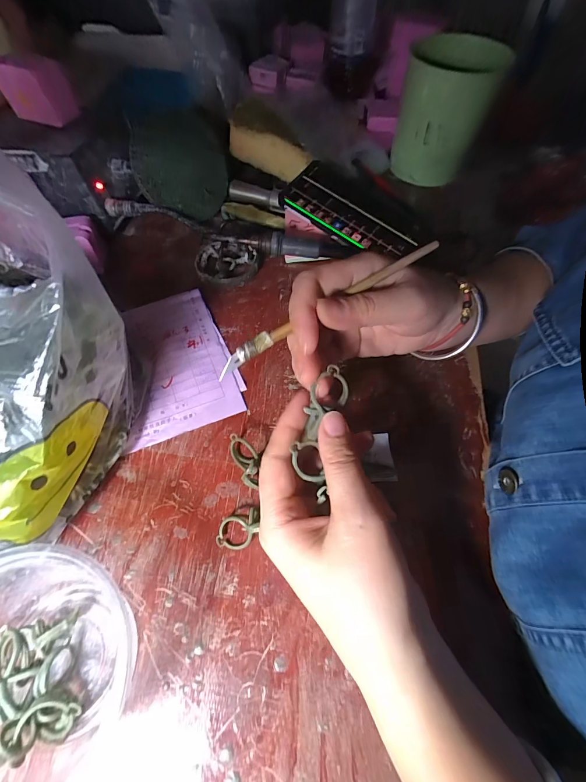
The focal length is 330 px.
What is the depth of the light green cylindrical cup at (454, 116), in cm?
42.1
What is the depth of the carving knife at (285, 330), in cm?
20.1
